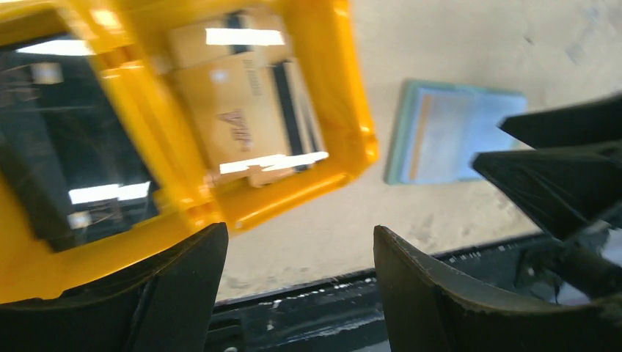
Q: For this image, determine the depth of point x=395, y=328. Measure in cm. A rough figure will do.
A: 11 cm.
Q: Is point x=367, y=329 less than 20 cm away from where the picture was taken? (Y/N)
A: N.
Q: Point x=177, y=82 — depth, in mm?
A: 205 mm.
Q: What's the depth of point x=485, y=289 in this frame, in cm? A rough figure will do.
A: 8 cm.
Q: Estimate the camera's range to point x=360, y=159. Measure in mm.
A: 225 mm.
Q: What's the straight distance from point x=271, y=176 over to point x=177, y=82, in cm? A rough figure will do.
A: 9 cm.
